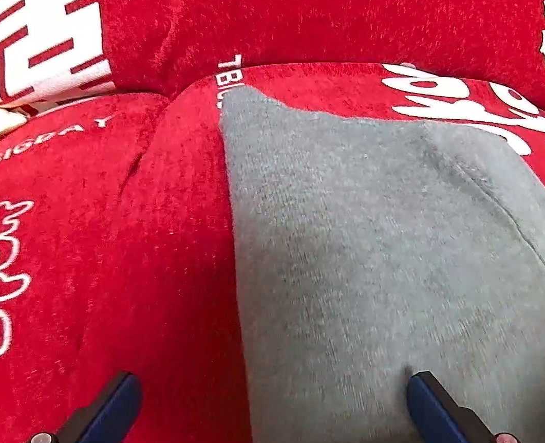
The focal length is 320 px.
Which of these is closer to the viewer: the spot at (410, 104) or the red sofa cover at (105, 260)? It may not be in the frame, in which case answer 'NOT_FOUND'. the red sofa cover at (105, 260)
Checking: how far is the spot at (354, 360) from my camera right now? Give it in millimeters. 103 millimetres
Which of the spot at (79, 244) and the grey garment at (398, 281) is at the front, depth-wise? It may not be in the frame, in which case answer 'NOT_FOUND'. the grey garment at (398, 281)
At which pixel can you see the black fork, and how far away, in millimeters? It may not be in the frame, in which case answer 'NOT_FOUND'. NOT_FOUND
